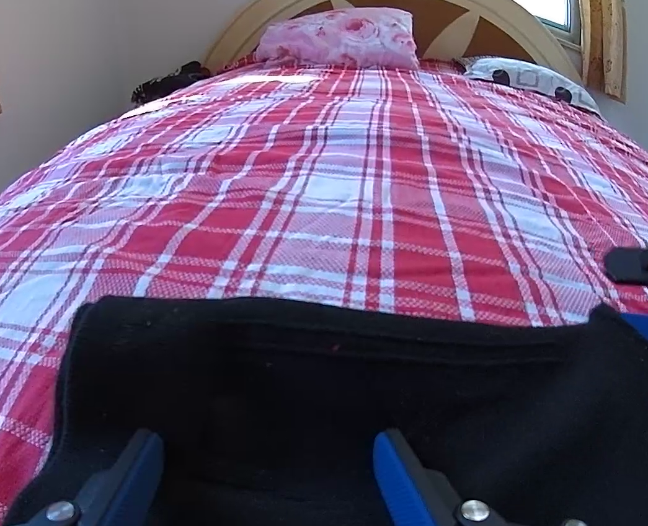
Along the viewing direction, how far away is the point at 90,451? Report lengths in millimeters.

~94 mm

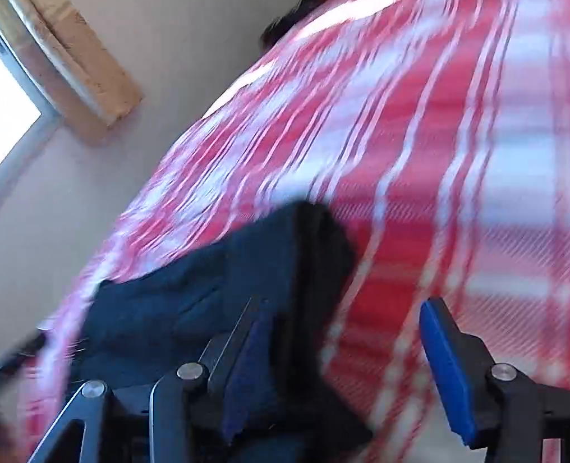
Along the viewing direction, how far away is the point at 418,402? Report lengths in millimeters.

~126 mm

